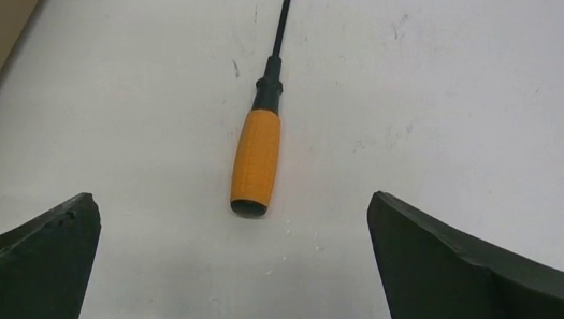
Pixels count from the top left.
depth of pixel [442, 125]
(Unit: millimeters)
264 mm
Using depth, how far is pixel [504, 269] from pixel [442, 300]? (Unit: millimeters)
17 mm
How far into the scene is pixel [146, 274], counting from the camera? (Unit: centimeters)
23 cm
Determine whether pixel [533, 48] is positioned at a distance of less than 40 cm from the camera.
yes
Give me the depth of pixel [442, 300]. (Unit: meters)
0.10 m
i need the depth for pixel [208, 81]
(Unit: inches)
11 in
